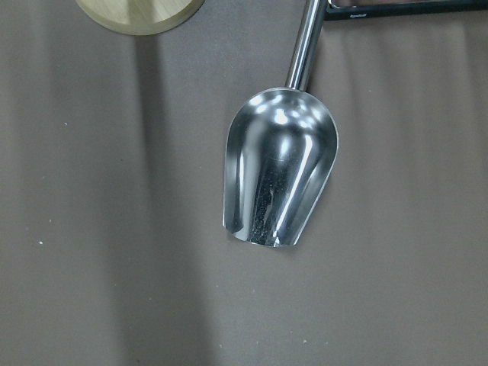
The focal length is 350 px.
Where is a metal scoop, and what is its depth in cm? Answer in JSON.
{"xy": [282, 141], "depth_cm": 31.0}
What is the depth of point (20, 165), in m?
0.345
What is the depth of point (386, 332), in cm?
34.3
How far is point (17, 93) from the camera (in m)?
0.346
